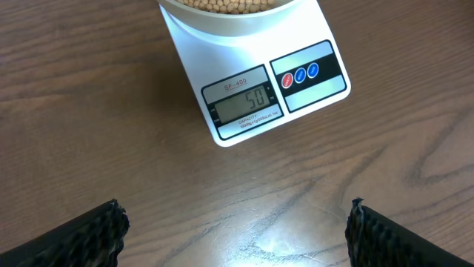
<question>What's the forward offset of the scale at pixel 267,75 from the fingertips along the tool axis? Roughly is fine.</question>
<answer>Around 17 centimeters</answer>
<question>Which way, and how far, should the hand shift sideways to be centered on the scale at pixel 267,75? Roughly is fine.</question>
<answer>Right by 3 centimeters</answer>
